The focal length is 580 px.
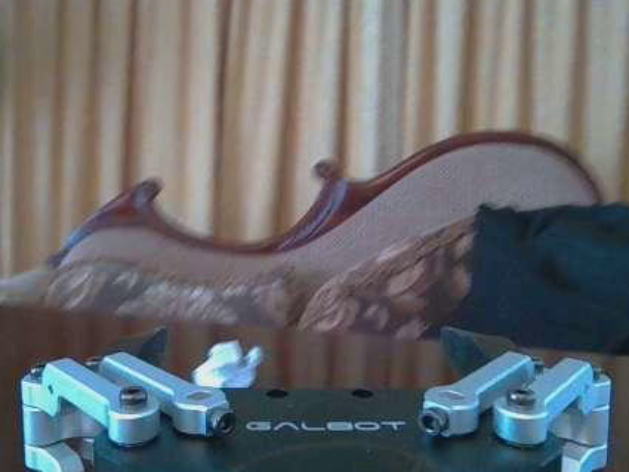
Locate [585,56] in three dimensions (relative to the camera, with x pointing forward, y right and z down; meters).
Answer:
(2.140, 0.988, -0.658)

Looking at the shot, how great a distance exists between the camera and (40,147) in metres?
2.379

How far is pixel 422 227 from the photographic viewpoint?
1645 mm

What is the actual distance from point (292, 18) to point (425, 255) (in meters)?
1.213

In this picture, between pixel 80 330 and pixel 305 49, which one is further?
pixel 305 49

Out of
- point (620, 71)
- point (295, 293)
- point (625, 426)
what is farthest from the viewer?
point (620, 71)

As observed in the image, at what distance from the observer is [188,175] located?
233.7 centimetres

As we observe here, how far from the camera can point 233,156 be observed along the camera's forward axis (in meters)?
2.318

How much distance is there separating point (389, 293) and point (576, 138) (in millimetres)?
1161

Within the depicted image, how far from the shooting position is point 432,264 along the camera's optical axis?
1470 millimetres

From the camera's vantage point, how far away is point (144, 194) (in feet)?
5.942

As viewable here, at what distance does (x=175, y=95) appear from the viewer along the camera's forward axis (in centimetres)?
230.3

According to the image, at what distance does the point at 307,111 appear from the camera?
2.254 m

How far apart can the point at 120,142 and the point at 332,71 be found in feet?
3.004

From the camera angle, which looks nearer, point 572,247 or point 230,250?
point 572,247

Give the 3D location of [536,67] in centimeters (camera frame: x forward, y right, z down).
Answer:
(216.9, 82.3, -63.0)

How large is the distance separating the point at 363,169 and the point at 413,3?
2.170ft

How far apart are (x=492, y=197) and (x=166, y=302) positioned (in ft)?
3.074

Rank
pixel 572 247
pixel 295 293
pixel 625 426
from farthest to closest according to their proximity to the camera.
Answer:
pixel 295 293 > pixel 572 247 > pixel 625 426

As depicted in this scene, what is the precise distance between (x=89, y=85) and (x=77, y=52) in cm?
14.4

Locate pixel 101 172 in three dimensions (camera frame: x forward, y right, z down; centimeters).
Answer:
(237.0, -89.4, -26.8)

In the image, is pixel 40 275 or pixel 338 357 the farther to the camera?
pixel 40 275

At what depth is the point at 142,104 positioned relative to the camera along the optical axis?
2.320 meters
